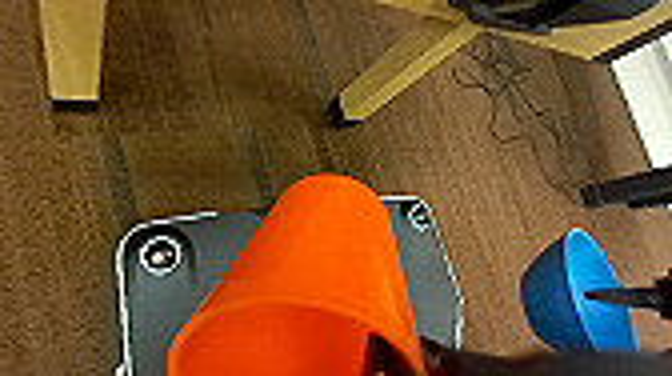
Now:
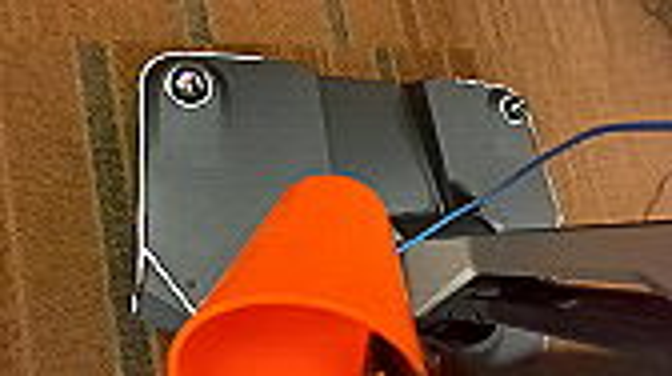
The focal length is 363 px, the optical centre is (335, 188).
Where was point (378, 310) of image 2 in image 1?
on the gripper
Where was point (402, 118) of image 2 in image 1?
hidden
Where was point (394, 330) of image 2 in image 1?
on the gripper
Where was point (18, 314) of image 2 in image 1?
out of view
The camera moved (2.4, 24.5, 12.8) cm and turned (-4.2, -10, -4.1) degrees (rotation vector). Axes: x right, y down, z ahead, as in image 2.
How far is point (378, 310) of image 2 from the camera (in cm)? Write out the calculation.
In image 1: it moves with the camera, so can't triangulate
Depth ≈ 8.7 cm
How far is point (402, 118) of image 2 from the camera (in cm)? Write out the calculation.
In image 1: hidden, so can't triangulate
Depth ≈ 58.5 cm
